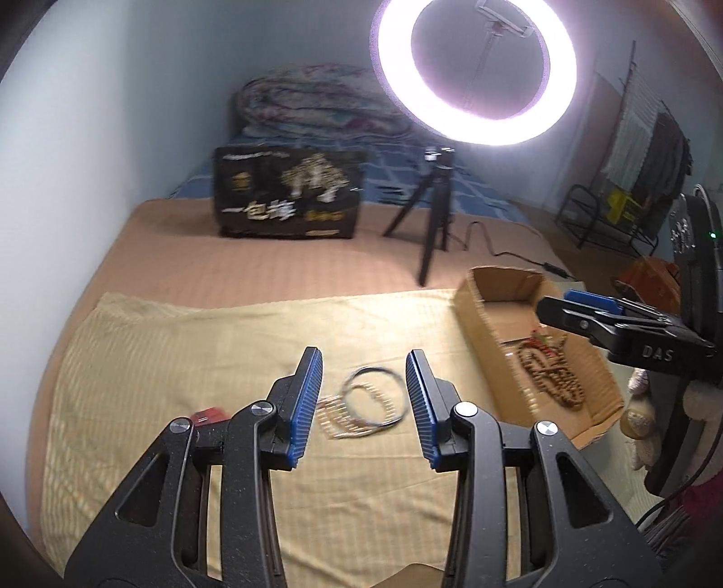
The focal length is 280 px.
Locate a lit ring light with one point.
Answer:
(475, 68)

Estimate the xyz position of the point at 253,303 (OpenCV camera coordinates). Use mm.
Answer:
(-136, 22, 330)

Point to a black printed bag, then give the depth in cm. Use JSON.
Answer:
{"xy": [289, 199], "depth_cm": 40.3}

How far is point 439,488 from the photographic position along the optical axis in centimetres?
20.0

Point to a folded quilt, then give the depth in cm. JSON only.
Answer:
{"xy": [316, 100], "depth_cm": 88.0}

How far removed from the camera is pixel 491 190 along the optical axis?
34.56 inches

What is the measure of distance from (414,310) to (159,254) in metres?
0.400

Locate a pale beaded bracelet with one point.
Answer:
(373, 398)

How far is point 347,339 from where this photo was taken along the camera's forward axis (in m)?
0.313

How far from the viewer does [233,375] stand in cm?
25.3

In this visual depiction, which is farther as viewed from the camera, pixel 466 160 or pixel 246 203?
pixel 466 160

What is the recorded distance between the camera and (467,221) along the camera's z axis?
23.74 inches

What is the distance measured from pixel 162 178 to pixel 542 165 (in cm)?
222.6

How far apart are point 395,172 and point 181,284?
2.265 ft

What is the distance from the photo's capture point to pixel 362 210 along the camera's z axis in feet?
1.816

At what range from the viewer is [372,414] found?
0.252 metres

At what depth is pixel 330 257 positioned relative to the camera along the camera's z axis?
0.424m

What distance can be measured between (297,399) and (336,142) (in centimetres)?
106.2

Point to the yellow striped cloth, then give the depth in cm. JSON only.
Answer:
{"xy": [181, 362], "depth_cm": 24.6}

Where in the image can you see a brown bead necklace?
(549, 376)

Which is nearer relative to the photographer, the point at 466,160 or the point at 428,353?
the point at 428,353

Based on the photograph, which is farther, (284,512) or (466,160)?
(466,160)

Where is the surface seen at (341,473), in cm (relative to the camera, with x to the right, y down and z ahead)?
(-1.8, 16.5, 20.4)
